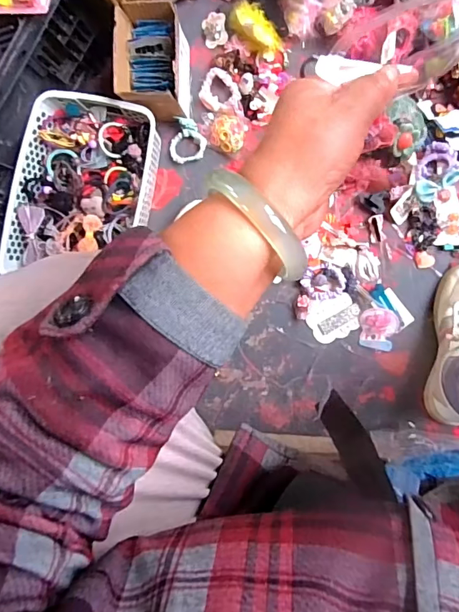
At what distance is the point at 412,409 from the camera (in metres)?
0.746

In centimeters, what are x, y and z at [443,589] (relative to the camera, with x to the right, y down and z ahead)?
(9.8, 12.7, 22.4)

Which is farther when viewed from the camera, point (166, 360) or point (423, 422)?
point (423, 422)

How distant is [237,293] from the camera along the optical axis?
23.6 cm

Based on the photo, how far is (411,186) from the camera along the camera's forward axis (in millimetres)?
683

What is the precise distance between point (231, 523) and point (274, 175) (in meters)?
0.190

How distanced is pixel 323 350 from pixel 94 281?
566mm

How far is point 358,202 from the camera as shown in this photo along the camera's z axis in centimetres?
71.0

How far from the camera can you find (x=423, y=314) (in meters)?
0.730

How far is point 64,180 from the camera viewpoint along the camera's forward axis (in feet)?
2.384

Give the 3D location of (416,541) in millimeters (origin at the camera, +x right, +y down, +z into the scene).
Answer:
(95, 116, 244)

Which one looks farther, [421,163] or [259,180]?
[421,163]

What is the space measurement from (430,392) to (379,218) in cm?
28.1

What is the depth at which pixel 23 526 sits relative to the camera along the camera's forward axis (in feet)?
0.737

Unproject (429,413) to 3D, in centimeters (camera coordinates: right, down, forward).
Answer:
(31.4, 16.2, 72.2)

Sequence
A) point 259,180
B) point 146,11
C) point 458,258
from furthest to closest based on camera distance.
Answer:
point 458,258 → point 146,11 → point 259,180

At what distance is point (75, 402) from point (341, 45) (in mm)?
677

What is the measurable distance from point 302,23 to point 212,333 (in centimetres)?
66.6

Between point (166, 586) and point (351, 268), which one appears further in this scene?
point (351, 268)

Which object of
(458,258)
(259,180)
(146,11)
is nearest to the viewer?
(259,180)

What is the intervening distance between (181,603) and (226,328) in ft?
0.389

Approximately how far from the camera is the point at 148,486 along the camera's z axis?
1.164 feet

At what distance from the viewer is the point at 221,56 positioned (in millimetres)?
701
